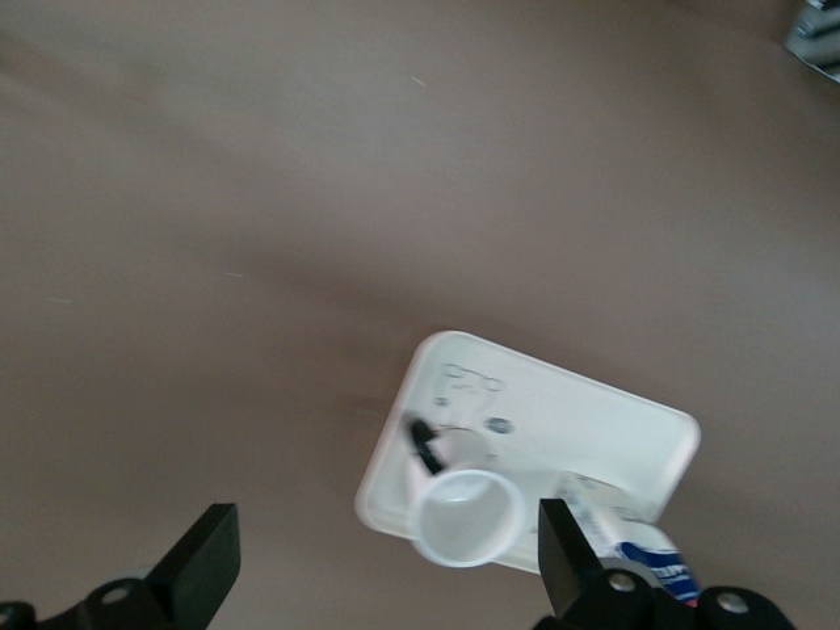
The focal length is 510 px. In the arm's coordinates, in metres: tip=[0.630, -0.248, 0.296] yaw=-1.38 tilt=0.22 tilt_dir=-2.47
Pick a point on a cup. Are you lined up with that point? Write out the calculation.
Cup: pixel (465, 505)
Spot straight below the gripper: (376, 296)
Offset right in the image ≈ 0.074 m
Offset up in the image ≈ -0.200 m
Image right, in the arm's axes = (cos(yaw), sin(yaw)) = (cos(-1.38), sin(-1.38)) = (0.190, -0.982)
Image up, in the arm's axes = (-sin(yaw), cos(yaw)) = (0.982, 0.190)
Move = offset right × image right + offset up × image up = 0.074 × (0.190, -0.982) + (-0.200) × (0.982, 0.190) = (-0.182, -0.111) m
Target = tip + move = (0.630, -0.248) + (-0.182, -0.111) = (0.448, -0.359) m
Distance to move = √((-0.182)² + (-0.111)²) = 0.213 m
Lined up (within 0.02 m)? 0.213 ≥ 0.02, so no
